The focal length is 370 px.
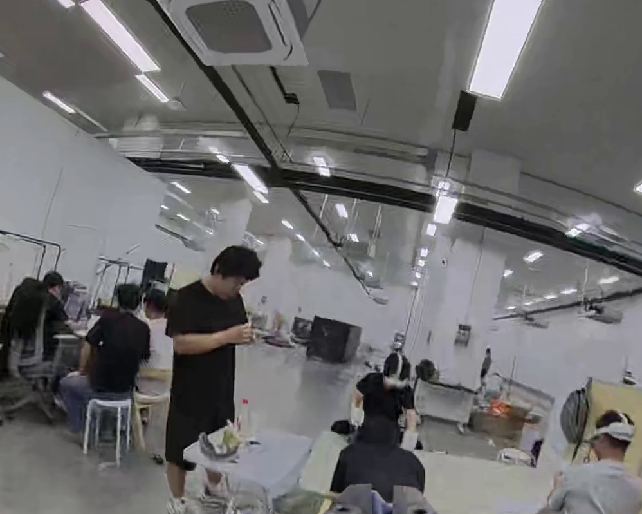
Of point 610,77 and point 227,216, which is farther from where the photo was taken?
point 227,216

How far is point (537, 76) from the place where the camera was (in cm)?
415.1

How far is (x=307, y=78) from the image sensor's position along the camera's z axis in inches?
241.42

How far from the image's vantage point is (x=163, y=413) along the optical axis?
3456 mm

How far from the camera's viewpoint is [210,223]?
8.196 metres

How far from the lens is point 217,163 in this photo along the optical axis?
7051 mm

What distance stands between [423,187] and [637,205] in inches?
183.20

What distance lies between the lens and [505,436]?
5196 millimetres

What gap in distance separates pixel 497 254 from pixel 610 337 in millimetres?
3464

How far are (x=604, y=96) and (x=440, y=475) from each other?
203.51 inches

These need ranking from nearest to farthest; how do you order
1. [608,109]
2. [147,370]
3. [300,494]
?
[300,494], [147,370], [608,109]

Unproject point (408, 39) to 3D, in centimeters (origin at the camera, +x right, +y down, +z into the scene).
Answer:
(103.2, -299.5, 439.1)

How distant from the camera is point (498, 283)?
6.174m

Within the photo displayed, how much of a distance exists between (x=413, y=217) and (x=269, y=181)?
300.5cm

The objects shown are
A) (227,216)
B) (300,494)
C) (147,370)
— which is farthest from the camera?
(227,216)

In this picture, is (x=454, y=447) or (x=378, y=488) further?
(x=454, y=447)

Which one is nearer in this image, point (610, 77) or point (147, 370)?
point (147, 370)

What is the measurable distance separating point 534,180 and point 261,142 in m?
5.358

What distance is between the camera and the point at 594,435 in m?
1.184

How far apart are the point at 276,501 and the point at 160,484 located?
1.047m

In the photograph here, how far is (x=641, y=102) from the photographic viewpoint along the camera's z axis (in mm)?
3400

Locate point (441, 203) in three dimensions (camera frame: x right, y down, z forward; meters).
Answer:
(1.755, -0.830, 5.232)

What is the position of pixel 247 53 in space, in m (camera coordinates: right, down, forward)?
(-0.666, -1.717, 2.820)
